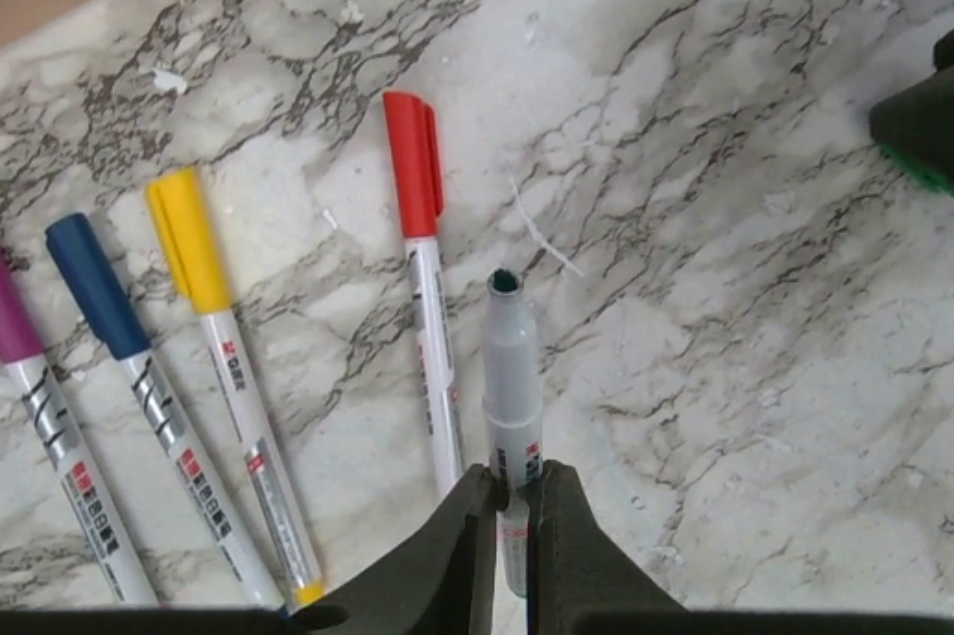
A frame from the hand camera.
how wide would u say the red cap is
1.4 cm

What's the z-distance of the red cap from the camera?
20.9 cm

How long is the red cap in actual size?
4.0 cm

